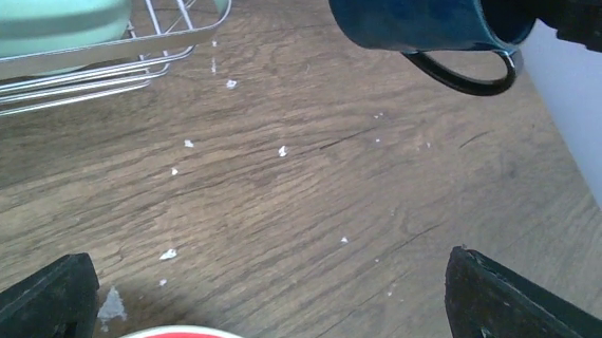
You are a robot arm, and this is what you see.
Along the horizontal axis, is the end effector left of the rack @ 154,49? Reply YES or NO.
NO
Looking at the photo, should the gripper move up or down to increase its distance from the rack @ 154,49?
down
